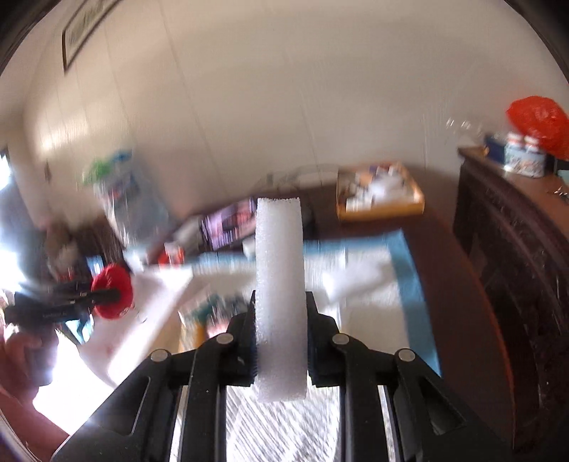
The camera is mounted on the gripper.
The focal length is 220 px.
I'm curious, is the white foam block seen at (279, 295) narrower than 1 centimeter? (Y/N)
N
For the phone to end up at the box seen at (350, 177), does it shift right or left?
right
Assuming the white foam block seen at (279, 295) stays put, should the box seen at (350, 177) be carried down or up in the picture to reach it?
down
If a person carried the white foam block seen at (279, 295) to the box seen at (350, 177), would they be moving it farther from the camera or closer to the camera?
farther
